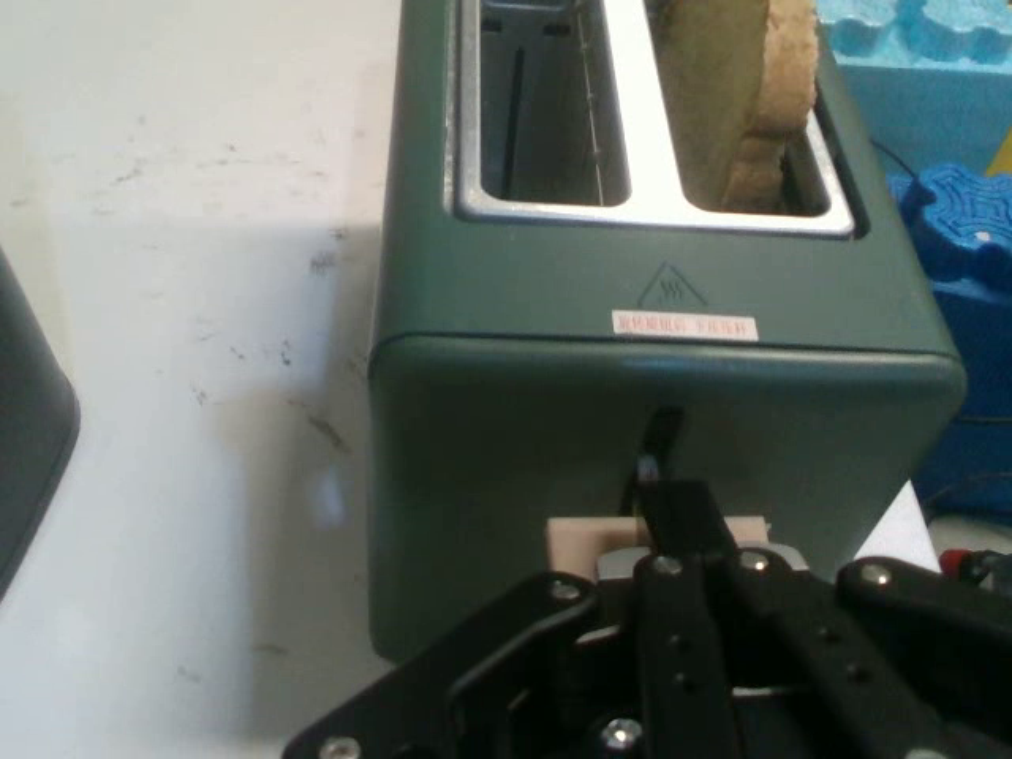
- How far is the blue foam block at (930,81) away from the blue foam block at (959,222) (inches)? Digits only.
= 12.3
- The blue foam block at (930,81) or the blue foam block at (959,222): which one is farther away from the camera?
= blue foam block at (930,81)
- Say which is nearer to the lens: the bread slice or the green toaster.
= green toaster
